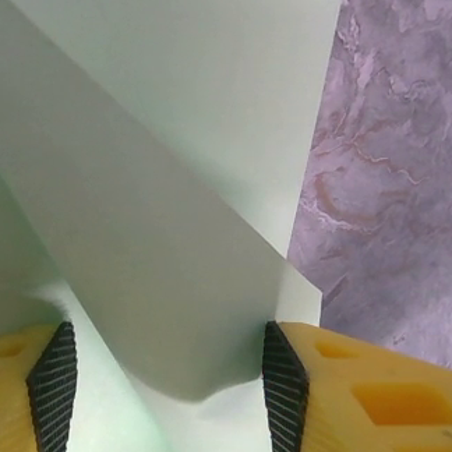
- the paper near (130, 207) depth from viewpoint: 8.4 centimeters
- offset from gripper axis to the paper near (130, 207): left by 0.6 centimeters, up by 2.7 centimeters
